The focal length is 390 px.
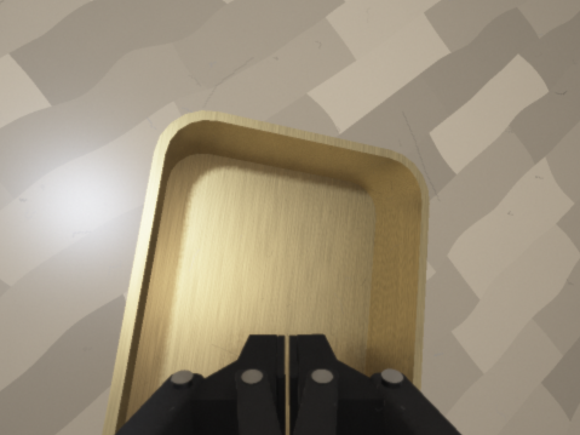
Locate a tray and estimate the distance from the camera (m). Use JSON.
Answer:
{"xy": [270, 255], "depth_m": 0.175}

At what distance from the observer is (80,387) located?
0.492 ft

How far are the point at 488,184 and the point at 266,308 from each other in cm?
14.0

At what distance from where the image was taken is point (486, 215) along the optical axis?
21.5cm

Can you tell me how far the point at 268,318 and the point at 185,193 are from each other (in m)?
0.065

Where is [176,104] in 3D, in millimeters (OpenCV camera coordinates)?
(-51, -51, 178)

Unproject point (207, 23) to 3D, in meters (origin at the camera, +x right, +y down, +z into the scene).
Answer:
(-0.039, -0.092, 0.188)

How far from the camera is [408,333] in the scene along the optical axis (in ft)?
0.496

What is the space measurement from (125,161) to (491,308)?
0.631ft

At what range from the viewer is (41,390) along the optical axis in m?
0.146

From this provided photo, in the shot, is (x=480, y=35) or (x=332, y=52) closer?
(x=332, y=52)

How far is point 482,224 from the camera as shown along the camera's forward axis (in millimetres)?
213

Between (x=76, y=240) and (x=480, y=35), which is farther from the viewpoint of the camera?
(x=480, y=35)

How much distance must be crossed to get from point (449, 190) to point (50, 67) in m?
0.197

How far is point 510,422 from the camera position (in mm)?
199

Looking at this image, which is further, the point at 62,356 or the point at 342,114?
the point at 342,114

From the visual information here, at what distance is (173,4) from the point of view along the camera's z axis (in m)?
0.185

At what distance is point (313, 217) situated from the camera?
18.4 centimetres
